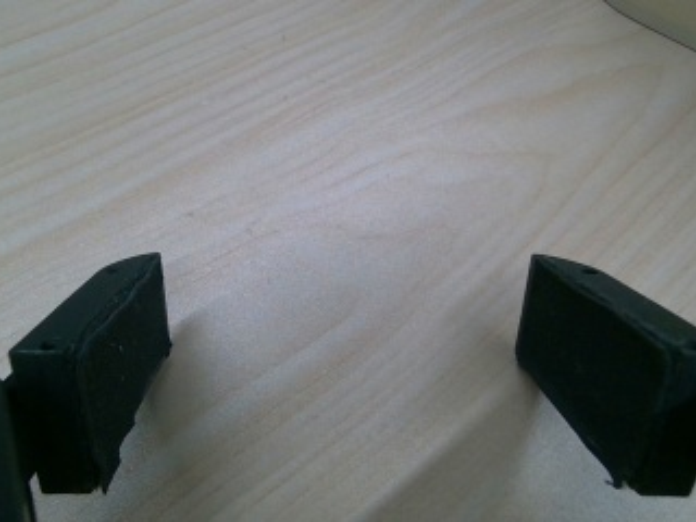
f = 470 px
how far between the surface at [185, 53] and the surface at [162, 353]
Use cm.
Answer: 14.1 cm
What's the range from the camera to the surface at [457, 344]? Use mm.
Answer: 144 mm
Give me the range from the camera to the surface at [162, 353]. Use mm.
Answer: 97 mm
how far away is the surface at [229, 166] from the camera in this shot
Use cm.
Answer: 16.4 cm
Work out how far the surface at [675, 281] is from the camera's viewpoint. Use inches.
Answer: 6.4 in
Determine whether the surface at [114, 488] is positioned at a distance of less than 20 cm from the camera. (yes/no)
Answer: yes
